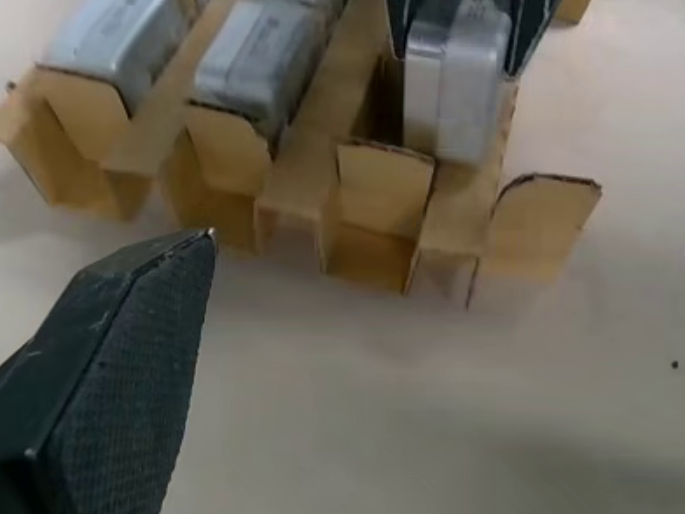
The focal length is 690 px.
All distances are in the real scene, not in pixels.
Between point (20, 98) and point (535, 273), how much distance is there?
0.499 feet

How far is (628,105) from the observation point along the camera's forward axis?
0.248 metres

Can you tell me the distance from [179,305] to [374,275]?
0.111m

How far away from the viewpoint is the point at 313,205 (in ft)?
0.576

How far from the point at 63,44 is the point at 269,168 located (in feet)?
0.217

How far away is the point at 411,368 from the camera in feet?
0.624

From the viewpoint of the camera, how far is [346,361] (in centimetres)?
19.1

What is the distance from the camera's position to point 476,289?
0.204 m

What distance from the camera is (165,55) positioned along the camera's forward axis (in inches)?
8.07

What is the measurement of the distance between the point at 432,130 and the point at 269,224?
5.1 centimetres

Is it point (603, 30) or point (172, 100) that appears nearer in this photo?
point (172, 100)

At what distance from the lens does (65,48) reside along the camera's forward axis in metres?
0.188

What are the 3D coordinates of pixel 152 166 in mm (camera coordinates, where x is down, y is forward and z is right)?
(-24, 180, -49)

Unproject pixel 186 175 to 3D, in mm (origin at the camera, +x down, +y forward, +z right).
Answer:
(-23, 193, -43)

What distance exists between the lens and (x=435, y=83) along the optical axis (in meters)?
0.160

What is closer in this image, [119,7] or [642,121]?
[119,7]

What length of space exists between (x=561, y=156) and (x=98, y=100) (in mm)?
149

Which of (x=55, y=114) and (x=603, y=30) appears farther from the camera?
(x=603, y=30)

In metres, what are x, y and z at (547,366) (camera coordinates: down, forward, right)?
(0.030, 0.189, 0.057)

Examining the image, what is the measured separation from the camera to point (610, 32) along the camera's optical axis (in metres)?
0.270

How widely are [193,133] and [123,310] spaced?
124mm
